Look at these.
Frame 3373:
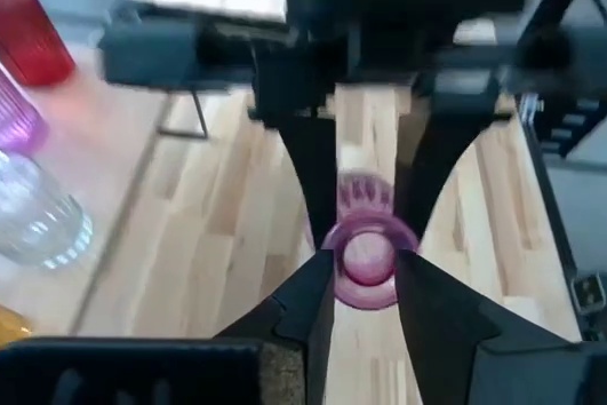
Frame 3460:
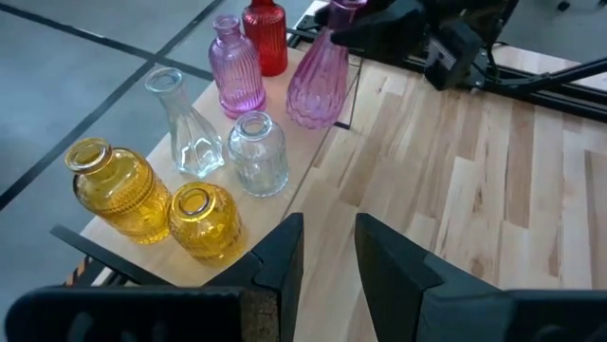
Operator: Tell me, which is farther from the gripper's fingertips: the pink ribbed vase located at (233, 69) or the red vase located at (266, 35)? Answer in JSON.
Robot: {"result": "red vase"}
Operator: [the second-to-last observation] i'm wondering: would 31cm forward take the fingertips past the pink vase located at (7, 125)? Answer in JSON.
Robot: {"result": true}
